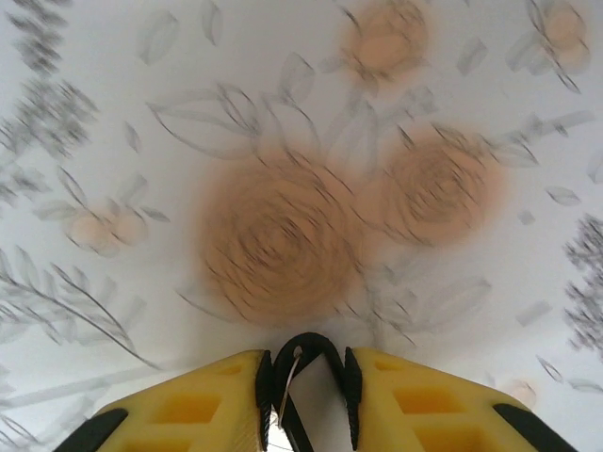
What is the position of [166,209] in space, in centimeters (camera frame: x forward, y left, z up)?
(9.1, 3.4, 0.4)

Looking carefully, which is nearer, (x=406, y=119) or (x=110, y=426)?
(x=110, y=426)

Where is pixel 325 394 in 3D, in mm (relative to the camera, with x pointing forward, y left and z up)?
(97, -6, -45)

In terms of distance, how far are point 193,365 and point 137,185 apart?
1.89 inches

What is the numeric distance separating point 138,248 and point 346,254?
0.171 feet

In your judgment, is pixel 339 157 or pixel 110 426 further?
pixel 339 157

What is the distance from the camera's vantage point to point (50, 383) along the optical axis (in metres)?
0.093

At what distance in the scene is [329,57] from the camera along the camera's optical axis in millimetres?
90

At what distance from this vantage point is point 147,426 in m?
0.059

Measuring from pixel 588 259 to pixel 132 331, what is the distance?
12.2 centimetres

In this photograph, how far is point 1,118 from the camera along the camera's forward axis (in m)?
0.087

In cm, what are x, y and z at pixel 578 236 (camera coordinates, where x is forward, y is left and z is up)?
(9.7, -7.3, -0.3)

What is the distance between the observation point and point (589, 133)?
0.312 feet

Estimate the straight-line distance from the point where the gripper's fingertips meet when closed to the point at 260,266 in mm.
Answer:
28

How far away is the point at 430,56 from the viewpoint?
0.091 metres

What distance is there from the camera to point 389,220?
9.4 cm

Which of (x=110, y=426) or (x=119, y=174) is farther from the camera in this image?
(x=119, y=174)

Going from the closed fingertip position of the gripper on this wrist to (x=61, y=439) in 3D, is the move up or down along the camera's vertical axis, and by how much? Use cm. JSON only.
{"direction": "down", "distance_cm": 2.0}

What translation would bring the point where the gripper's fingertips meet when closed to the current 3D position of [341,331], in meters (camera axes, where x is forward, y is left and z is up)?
(0.003, -0.009, 0.008)

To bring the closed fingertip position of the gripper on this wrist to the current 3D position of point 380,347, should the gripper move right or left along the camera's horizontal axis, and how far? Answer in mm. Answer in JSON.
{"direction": "right", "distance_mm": 19}

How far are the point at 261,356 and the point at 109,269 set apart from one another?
0.143ft

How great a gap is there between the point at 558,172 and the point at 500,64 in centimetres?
3.2

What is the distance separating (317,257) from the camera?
0.308ft

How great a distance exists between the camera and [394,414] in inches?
2.44

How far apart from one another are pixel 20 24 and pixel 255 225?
0.072 m
